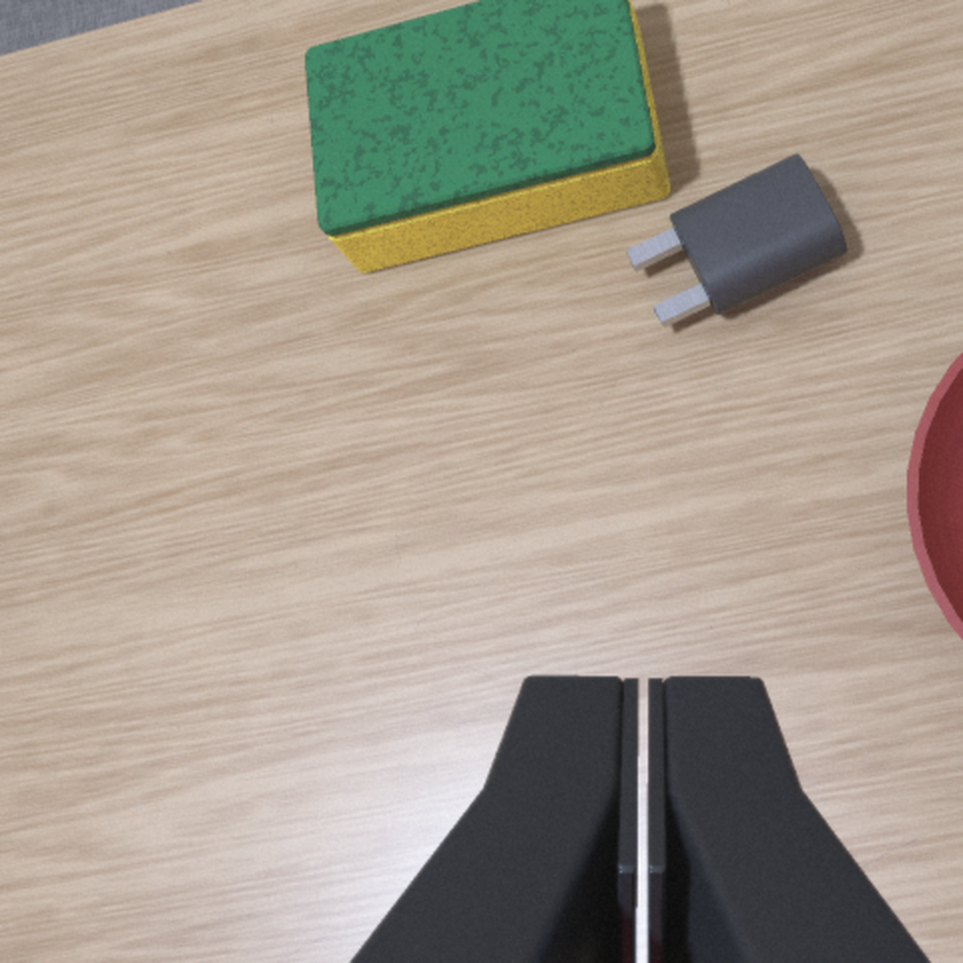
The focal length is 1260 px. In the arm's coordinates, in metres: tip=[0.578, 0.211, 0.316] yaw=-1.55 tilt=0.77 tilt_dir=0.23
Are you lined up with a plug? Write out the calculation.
Plug: at (747, 239)
Spot straight below the gripper: (814, 849)
Offset right in the picture ≈ -0.012 m
Offset up in the picture ≈ 0.176 m
Picture right, in the arm's axes = (cos(yaw), sin(yaw)) = (cos(-1.55), sin(-1.55)) = (0.021, -1.000)
Picture up, in the arm's axes = (-sin(yaw), cos(yaw)) = (1.000, 0.021)
Move = offset right * picture right + offset up * picture up = -0.012 * (0.021, -1.000) + 0.176 * (1.000, 0.021) = (0.176, 0.016) m
New position = tip + move = (0.578, 0.211) + (0.176, 0.016) = (0.754, 0.227) m
Distance to move = sqrt(0.176^2 + 0.016^2) = 0.177 m
Lined up (within 0.02 m)? 0.177 >= 0.02, so no
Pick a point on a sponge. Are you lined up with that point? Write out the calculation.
Sponge: at (480, 127)
Spot straight below the gripper: (814, 849)
Offset right in the picture ≈ -0.094 m
Offset up in the picture ≈ 0.218 m
Picture right, in the arm's axes = (cos(yaw), sin(yaw)) = (cos(-1.55), sin(-1.55)) = (0.021, -1.000)
Picture up, in the arm's axes = (-sin(yaw), cos(yaw)) = (1.000, 0.021)
Move = offset right * picture right + offset up * picture up = -0.094 * (0.021, -1.000) + 0.218 * (1.000, 0.021) = (0.216, 0.099) m
New position = tip + move = (0.578, 0.211) + (0.216, 0.099) = (0.794, 0.310) m
Distance to move = sqrt(0.216^2 + 0.099^2) = 0.238 m
Lined up (within 0.02 m)? 0.238 >= 0.02, so no
